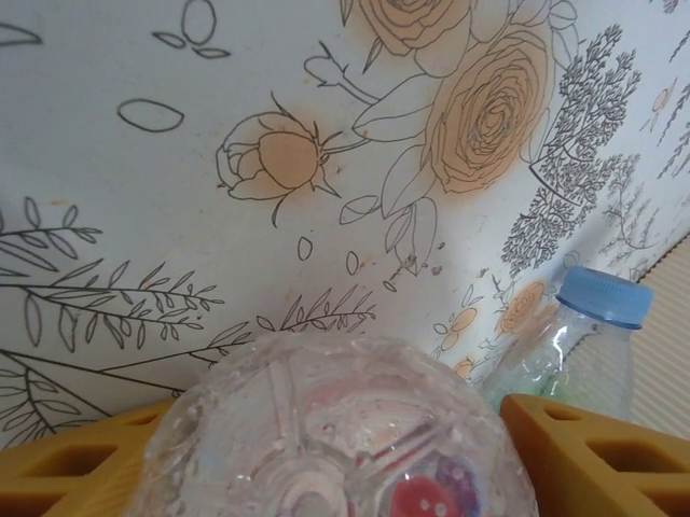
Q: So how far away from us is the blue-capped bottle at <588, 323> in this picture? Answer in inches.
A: 6.8
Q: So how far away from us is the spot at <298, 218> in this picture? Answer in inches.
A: 3.3
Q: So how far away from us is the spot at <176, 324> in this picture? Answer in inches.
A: 3.2
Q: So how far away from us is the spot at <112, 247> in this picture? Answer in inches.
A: 2.6
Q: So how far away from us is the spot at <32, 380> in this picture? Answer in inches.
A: 2.8
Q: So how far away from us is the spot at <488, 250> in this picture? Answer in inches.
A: 5.3
